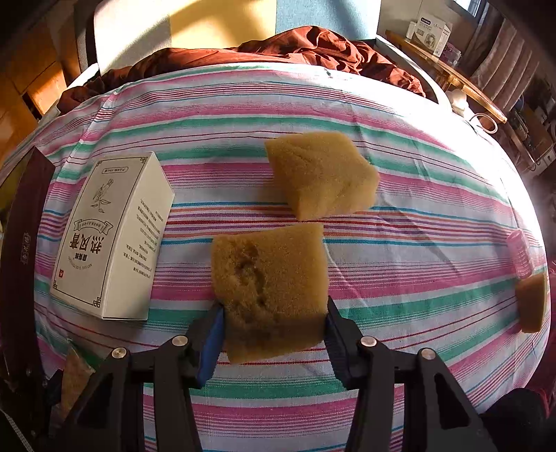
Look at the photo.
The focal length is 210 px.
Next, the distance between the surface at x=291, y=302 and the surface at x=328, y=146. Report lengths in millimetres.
Straight line: 103 millimetres.
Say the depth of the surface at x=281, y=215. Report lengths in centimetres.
Close to 14.9 centimetres.
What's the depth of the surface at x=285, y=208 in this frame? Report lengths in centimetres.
About 15.1 centimetres.
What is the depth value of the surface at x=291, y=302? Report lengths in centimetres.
Somewhere near 9.9 centimetres.
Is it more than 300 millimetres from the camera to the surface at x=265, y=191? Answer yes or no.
no
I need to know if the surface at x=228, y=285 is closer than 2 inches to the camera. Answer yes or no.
no
